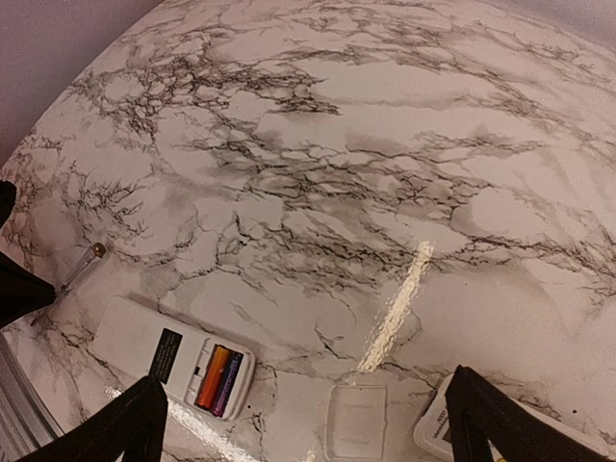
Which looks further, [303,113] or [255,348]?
[303,113]

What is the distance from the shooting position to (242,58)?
376 millimetres

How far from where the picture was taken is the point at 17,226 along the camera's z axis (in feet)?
1.100

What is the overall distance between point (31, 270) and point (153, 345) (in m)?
0.225

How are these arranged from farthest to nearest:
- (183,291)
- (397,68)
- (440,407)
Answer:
(397,68)
(183,291)
(440,407)

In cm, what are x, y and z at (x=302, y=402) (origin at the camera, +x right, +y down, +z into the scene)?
(0.1, 11.0, 19.2)

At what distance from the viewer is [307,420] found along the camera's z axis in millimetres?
186

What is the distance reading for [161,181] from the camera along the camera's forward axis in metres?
0.303

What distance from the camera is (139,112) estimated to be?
14.64 inches

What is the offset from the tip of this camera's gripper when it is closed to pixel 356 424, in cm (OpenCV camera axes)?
(3.2, 6.9, 8.4)

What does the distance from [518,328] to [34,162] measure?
2.045 ft

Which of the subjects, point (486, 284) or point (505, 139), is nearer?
point (486, 284)

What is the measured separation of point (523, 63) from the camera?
0.291m

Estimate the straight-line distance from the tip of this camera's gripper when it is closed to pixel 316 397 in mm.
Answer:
113

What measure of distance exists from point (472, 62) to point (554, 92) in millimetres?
100

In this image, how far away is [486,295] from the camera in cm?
19.8

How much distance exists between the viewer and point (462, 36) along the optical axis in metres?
0.327

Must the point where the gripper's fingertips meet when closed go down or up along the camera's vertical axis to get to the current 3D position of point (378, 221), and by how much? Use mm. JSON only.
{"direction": "up", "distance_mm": 56}

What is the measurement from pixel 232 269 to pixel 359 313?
0.326 feet

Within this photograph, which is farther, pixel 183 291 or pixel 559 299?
pixel 183 291

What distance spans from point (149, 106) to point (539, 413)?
48.9 cm

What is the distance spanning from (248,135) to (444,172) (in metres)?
0.180

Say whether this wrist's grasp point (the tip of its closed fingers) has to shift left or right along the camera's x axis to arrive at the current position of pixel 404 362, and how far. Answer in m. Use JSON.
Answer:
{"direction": "right", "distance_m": 0.063}

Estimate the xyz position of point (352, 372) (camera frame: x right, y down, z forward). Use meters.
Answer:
(0.033, 0.091, 0.196)

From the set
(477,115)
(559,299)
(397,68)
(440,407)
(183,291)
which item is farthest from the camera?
(397,68)

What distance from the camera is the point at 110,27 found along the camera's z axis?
57.4cm

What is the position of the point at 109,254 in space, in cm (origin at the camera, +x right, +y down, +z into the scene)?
(-18.0, 2.4, 27.7)
